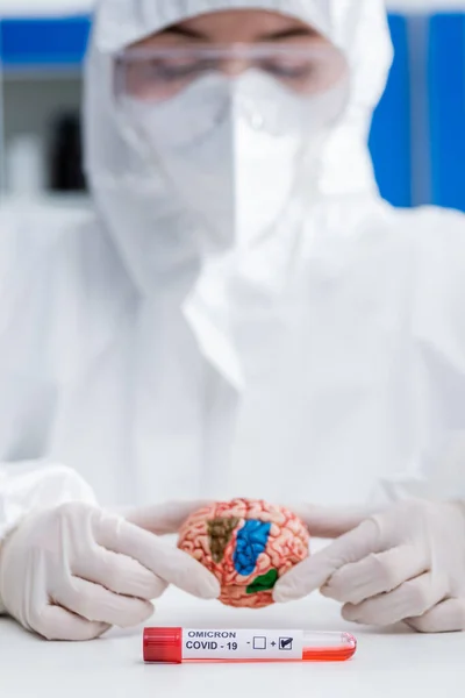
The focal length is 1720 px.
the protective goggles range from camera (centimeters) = 114.7
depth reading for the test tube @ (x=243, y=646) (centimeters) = 81.0
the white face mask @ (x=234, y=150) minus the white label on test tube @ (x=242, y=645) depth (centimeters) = 32.9
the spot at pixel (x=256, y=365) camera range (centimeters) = 117.3
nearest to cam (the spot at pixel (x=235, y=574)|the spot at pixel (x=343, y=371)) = spot at pixel (x=235, y=574)
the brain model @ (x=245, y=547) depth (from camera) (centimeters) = 85.9
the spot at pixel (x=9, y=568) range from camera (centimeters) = 90.7
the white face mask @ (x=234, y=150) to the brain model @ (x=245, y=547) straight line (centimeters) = 36.3
